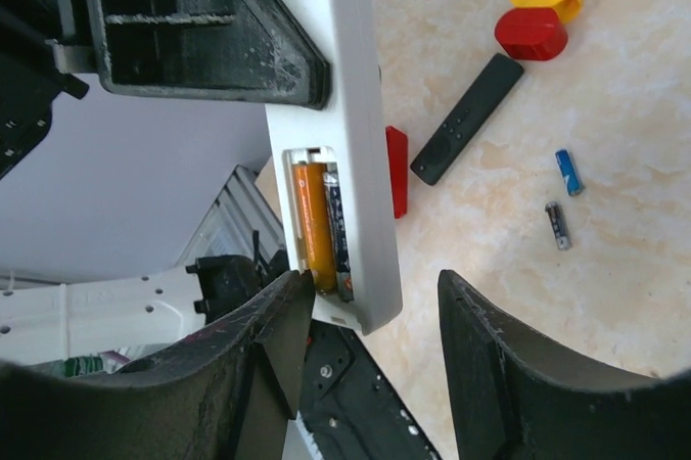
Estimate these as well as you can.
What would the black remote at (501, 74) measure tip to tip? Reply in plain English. The maximum extent of the black remote at (501, 74) is roughly 14.8cm.
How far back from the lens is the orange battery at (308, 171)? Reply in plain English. The orange battery at (308, 171) lies at roughly 14.1cm from the camera.
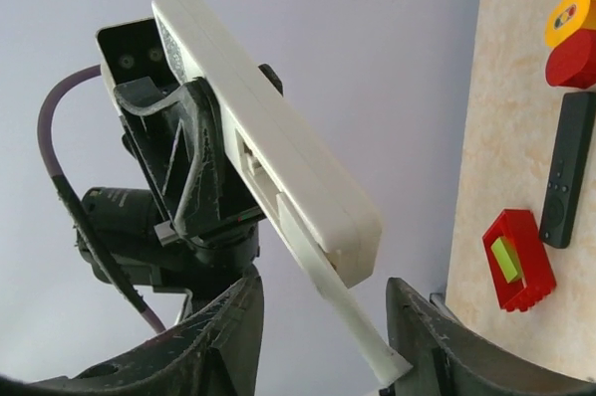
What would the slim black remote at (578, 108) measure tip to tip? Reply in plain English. The maximum extent of the slim black remote at (578, 108) is roughly 14.8cm.
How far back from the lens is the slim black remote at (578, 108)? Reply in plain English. The slim black remote at (578, 108) lies at roughly 39.9cm from the camera.
